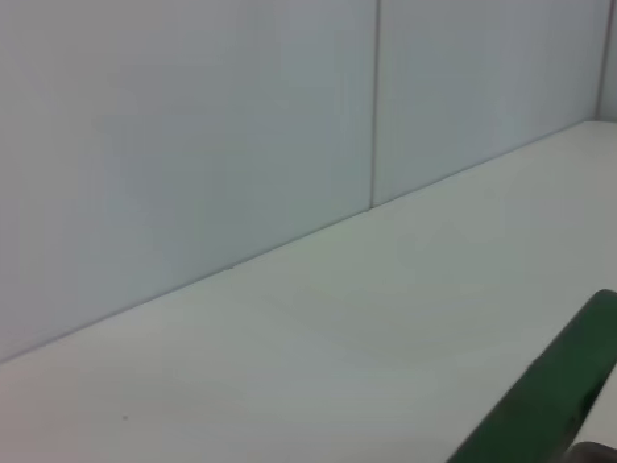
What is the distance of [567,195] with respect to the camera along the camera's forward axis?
0.60 m

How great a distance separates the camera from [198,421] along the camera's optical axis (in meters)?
0.33

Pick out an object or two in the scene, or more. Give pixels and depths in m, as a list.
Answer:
- pale panelled wall [174,119]: 0.405 m
- raised green lid [516,435]: 0.189 m

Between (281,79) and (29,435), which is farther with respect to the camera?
(281,79)

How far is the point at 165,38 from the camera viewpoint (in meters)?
0.39

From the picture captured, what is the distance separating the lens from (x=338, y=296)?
0.44m

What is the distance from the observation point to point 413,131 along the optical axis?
57.4cm

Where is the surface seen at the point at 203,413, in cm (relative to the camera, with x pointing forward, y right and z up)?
(33.6, -4.4, -7.7)

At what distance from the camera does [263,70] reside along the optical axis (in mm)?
444

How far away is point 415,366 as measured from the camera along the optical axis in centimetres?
37.3

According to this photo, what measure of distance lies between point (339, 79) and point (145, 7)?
153mm

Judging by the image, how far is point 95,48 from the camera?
36.1 cm

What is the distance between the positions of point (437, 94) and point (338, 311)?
0.761 ft

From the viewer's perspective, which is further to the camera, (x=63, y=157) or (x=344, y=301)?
(x=344, y=301)

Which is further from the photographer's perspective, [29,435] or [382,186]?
[382,186]

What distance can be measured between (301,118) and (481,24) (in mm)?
208

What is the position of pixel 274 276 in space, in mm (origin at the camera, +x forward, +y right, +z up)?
(459, -19, -26)

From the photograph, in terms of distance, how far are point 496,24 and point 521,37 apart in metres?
0.05
